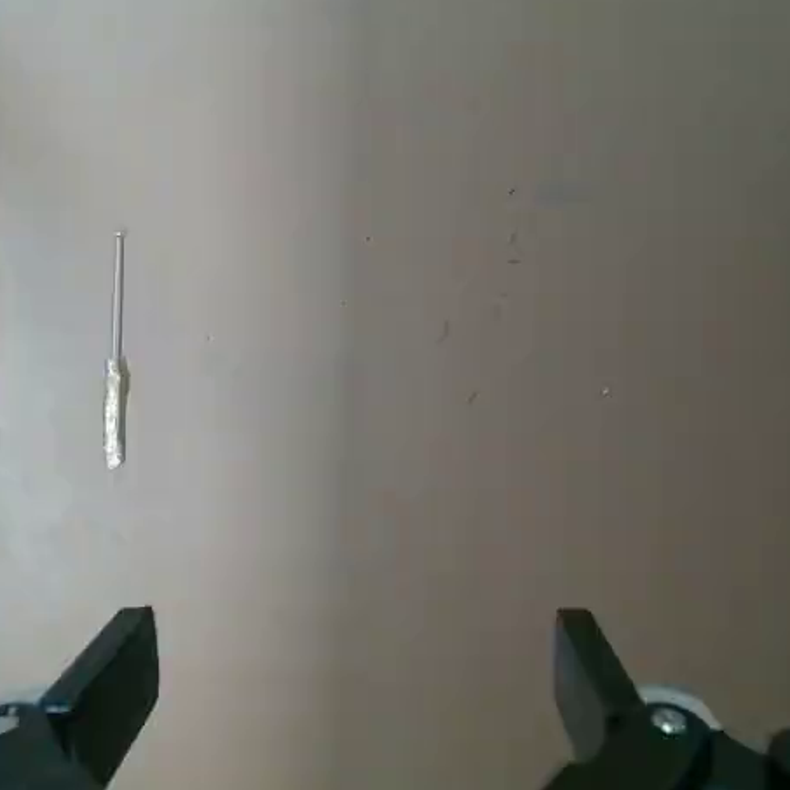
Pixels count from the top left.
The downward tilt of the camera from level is 83 degrees.
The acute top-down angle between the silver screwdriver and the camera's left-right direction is 88 degrees.
